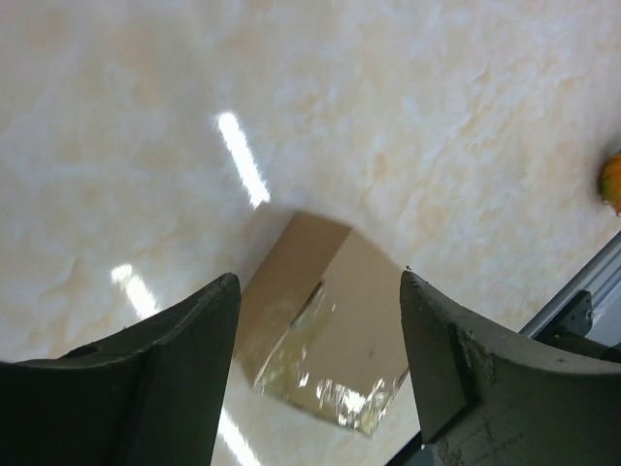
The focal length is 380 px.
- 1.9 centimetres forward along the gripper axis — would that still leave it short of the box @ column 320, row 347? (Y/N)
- N.
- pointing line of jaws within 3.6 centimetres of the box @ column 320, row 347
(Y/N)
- N.
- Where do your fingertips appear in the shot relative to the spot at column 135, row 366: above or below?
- Above.
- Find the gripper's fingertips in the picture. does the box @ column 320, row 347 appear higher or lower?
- Lower.
